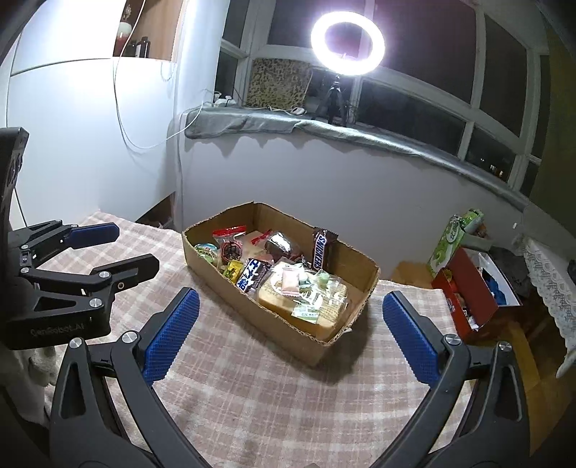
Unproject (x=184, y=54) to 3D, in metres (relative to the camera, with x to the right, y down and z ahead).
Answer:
(-0.377, -0.629, 0.554)

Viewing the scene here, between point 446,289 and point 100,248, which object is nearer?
point 100,248

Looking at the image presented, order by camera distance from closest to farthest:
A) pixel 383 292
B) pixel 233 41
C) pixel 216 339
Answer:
1. pixel 216 339
2. pixel 383 292
3. pixel 233 41

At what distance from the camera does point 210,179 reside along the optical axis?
30.69 inches

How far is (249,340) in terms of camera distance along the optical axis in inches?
9.61

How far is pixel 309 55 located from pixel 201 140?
3.005 ft

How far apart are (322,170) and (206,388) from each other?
66.5cm

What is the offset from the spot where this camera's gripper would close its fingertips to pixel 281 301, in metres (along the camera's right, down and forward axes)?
(-0.010, 0.053, 0.129)

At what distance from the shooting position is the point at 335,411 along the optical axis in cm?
17.4

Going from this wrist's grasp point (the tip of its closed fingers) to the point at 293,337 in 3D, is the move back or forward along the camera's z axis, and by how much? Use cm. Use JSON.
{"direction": "forward", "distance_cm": 7.9}

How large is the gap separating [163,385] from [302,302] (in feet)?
0.644

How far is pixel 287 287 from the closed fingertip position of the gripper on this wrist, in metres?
0.132

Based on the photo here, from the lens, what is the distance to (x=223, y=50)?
844mm

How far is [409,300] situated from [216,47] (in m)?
1.158

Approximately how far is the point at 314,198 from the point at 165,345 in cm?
71.4

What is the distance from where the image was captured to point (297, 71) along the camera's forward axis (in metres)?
1.088

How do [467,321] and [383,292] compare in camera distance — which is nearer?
[383,292]

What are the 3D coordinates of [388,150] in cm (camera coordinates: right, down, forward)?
(32.1, -24.9, 63.4)

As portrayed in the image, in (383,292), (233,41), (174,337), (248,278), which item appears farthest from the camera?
(233,41)

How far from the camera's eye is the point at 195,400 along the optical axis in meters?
0.163

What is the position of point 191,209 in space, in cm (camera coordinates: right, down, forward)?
(-40.3, -7.6, 86.1)

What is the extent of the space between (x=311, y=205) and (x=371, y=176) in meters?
0.229

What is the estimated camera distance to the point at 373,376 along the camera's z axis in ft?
0.702

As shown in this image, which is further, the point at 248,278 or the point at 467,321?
the point at 467,321

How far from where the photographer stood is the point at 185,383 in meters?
0.177

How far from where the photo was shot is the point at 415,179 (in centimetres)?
66.0

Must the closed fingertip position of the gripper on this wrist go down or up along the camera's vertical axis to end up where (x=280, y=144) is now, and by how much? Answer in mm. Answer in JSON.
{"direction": "up", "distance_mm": 306}
